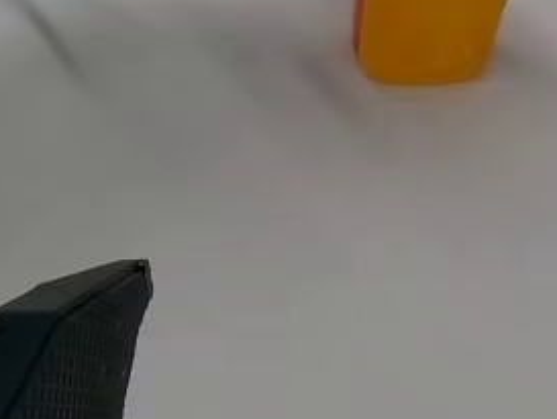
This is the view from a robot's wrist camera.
Say the depth of pixel <127, 64>.
1. 33 centimeters 2. 10 centimeters 3. 15 centimeters 4. 22 centimeters
1.
What's the camera-distance offset of pixel <533, 97> beyond pixel <31, 413>?
1. 40 centimeters 2. 25 centimeters
2.
In this photo, does pixel <100, 113> lie less than 70 centimeters from the point the shot was taken from?
1. Yes 2. No
1.
Could you estimate how far pixel <413, 74> is from the camera?
1. 32 centimeters 2. 19 centimeters 3. 6 centimeters 4. 11 centimeters
1.
How far into the scene is pixel <207, 129>, counting from the camera?
1. 30 centimeters 2. 65 centimeters
1.
distance from camera to pixel <353, 180>?
1. 4 centimeters 2. 29 centimeters 3. 14 centimeters 4. 7 centimeters
2.
